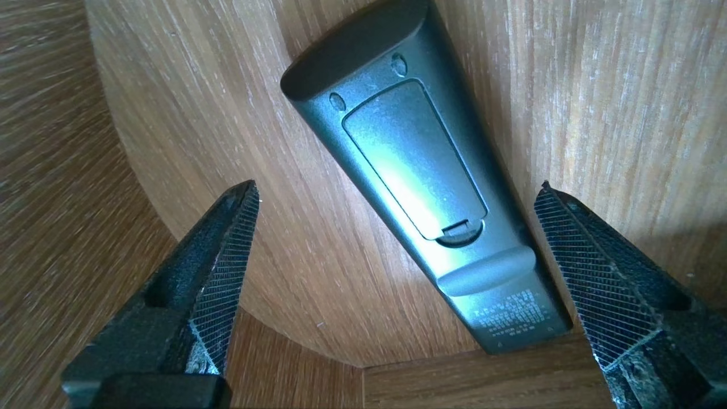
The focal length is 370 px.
What is the depth value of the remote control seen at (423, 171)?
1. 4.5 inches
2. 7.8 inches
1.
Going by depth from the camera, is point (529, 295) the nearer one relative to point (627, 359)?
1. No
2. Yes
1.
How far away from the viewer does point (457, 134) sit?
1. 4.2 inches
2. 1.1 inches
3. 8.1 inches
4. 2.2 inches
1.
How far back from the lens is point (204, 202)?
1. 4.0 inches
2. 6.1 inches
3. 9.3 inches
2.
What distance separates point (362, 129) from the camera?
1. 7.6 inches
2. 4.1 inches
2.
Given 9 inches, is point (553, 213) nearer the camera than that?
1. No
2. Yes
2.
Let me know the depth of point (381, 46).
1. 7.5 inches
2. 3.6 inches
2.
